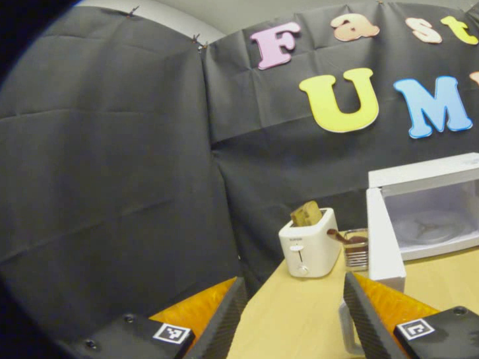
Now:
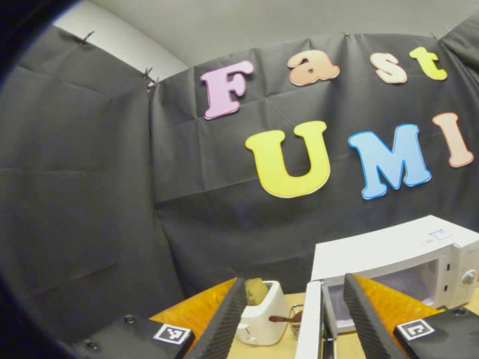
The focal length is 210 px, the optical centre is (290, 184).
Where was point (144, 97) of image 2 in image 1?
[197, 56]
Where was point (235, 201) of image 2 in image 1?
[290, 136]
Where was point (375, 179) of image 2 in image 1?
[421, 121]
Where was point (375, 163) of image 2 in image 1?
[420, 107]
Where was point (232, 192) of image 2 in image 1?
[288, 128]
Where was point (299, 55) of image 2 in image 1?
[340, 18]
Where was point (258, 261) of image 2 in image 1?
[312, 194]
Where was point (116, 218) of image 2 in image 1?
[174, 154]
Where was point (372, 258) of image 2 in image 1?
[423, 173]
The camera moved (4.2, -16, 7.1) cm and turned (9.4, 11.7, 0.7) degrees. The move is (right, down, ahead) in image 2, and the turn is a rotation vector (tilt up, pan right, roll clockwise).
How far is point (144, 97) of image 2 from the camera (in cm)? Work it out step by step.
In image 1: (197, 56)
Lens distortion: too large to triangulate
Estimated depth ≈ 87.4 cm
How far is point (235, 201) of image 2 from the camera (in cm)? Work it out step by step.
In image 1: (290, 136)
Lens distortion: too large to triangulate
Estimated depth ≈ 84.0 cm
